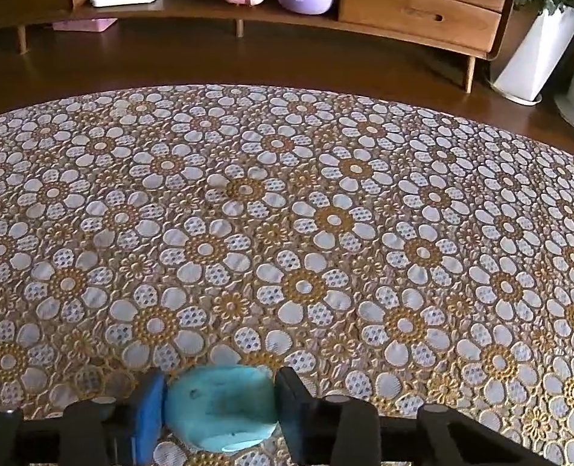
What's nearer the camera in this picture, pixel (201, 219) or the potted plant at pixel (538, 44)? pixel (201, 219)
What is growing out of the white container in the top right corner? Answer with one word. Plant
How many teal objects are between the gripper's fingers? Just one
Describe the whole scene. A surface covered in a brown and white flower pattern fills most of the view, with black gripper fingers around a rounded teal item at the bottom. Behind it, a wooden piece of furniture on legs stands on a dark floor, with a few things on and around it.
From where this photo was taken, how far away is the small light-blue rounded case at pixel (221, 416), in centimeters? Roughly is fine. 13 cm
